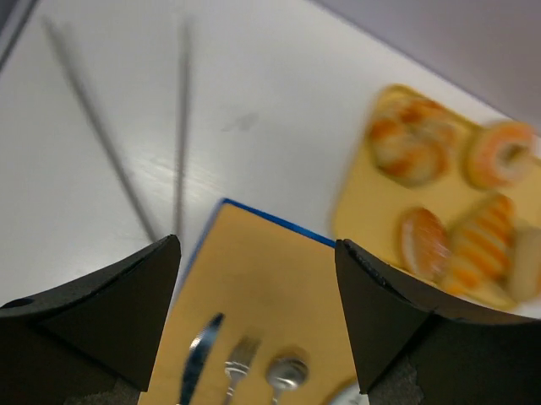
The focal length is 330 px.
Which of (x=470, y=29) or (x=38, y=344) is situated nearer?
(x=38, y=344)

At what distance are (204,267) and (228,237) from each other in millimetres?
44

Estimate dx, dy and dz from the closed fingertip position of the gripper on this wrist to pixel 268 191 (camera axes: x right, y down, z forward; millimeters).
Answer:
(5, -33, 242)

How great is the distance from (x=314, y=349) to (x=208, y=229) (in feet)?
0.629

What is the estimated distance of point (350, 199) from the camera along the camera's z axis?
1.340ft

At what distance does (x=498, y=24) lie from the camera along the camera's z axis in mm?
336

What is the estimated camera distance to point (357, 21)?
0.407m

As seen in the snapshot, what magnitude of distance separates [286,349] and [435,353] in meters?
0.357

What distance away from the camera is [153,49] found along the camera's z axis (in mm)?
369

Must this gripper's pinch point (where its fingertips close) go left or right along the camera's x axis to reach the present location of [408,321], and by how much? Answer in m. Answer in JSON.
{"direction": "right", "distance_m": 0.037}

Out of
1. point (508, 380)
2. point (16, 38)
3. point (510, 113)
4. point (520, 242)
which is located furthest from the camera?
point (510, 113)

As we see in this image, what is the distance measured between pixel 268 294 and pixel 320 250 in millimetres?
81

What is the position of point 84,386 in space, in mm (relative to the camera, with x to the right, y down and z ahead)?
(-43, 43, 76)

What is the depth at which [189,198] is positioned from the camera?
373 mm

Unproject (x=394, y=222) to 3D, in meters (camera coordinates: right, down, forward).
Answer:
(0.159, 0.022, 0.419)

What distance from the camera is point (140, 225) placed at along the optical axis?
1.188 feet

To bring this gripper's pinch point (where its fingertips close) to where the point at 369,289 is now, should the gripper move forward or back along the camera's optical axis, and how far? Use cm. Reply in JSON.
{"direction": "back", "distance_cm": 4.7}

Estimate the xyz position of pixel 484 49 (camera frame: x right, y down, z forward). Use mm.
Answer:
(244, -176, 371)

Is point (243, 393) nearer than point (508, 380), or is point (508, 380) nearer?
point (508, 380)

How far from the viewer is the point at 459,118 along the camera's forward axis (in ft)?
1.431

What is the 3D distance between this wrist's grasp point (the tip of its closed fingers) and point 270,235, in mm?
239

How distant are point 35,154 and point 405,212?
0.431 meters

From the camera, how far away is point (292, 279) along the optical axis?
0.392m

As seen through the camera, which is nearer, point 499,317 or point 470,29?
point 499,317

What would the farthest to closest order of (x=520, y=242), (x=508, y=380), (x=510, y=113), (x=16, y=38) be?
(x=510, y=113) → (x=520, y=242) → (x=16, y=38) → (x=508, y=380)

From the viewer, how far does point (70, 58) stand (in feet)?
1.155

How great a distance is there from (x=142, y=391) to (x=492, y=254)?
0.419 meters
